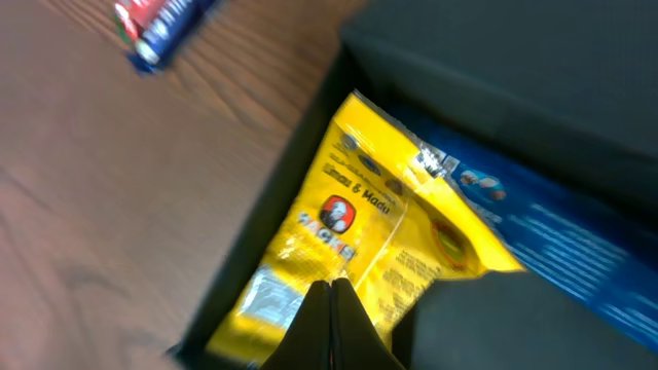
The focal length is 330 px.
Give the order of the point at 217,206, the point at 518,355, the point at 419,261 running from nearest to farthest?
the point at 419,261 < the point at 518,355 < the point at 217,206

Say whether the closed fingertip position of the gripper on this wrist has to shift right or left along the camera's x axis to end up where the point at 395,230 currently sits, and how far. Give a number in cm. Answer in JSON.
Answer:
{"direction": "right", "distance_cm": 3.3}

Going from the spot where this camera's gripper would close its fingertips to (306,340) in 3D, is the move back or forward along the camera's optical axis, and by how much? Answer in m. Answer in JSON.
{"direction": "back", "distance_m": 0.031}

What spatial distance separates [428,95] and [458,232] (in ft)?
0.220

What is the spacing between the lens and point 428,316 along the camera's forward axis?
0.197m

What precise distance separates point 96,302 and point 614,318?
37.6 cm

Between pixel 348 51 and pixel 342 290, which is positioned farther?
pixel 348 51

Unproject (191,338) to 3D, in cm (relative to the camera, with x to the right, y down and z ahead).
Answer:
(-6.8, 7.9, 16.9)

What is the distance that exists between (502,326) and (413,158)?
109mm

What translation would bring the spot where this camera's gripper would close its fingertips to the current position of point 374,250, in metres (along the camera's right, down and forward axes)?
(0.023, -0.003, 0.062)

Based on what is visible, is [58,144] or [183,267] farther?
[58,144]

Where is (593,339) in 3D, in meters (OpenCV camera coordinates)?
(0.135, 0.079, 0.167)

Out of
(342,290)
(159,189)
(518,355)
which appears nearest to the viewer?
(342,290)

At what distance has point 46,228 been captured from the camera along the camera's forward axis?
0.344m

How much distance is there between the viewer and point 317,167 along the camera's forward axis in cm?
17.0

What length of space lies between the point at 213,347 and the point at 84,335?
0.702 feet

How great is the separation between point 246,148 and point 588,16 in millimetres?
215

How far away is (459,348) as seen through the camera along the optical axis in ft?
0.619

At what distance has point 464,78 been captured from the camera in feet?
0.432

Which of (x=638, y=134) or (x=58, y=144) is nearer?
(x=638, y=134)

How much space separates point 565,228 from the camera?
14.3 cm

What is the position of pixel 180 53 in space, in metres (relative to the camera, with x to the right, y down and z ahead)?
(-0.130, -0.116, 0.297)

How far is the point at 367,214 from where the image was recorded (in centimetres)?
16.2

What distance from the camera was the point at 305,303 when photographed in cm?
7.9

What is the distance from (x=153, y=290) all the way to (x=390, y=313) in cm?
22.0

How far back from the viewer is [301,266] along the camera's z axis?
0.168 m

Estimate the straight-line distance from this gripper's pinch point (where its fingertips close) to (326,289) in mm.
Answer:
10
